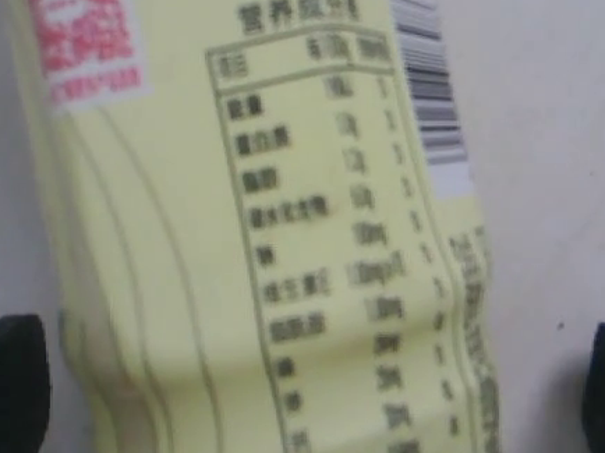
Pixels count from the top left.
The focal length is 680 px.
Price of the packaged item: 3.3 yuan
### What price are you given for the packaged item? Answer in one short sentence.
The packaged item costs 3.3 yuan.

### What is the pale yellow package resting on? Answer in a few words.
A pale, plain surface

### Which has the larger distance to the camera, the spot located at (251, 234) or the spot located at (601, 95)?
the spot located at (601, 95)

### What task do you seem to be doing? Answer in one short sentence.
I seem to be reaching to pick up a pale yellow package.

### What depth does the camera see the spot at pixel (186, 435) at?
7.5 cm

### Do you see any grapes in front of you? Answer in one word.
No

